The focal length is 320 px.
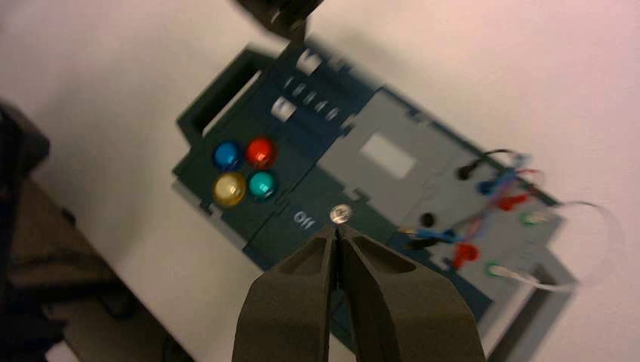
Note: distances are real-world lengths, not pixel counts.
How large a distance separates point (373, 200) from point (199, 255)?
0.734ft

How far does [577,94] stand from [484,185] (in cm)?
23.2

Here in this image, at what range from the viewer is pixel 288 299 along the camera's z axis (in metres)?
0.074

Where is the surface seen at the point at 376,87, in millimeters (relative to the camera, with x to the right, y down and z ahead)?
(59, -93, 328)

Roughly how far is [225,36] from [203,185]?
0.257 meters

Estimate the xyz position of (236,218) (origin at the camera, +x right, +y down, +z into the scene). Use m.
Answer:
(-0.078, 0.038, 0.306)

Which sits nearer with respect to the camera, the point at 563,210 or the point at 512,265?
the point at 512,265

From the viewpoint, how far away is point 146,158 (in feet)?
1.383

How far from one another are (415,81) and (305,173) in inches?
8.47

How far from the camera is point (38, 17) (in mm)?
494

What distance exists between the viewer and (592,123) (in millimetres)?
388

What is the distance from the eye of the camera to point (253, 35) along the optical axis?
456 millimetres

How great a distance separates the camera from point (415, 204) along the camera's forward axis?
29.7cm

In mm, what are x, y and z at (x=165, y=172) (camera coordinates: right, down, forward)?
(-198, -8, 415)

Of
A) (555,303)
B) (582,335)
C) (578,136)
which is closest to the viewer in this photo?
(555,303)

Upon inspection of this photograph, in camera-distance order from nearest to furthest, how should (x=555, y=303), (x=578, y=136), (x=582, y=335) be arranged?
1. (x=555, y=303)
2. (x=582, y=335)
3. (x=578, y=136)

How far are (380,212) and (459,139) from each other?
0.105 m

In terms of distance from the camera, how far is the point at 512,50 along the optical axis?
1.380 feet

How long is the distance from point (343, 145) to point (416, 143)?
71 millimetres

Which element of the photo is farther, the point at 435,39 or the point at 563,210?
the point at 435,39

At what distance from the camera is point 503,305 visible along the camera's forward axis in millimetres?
270

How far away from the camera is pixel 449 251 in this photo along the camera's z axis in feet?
0.930

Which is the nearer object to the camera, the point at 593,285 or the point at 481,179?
the point at 481,179
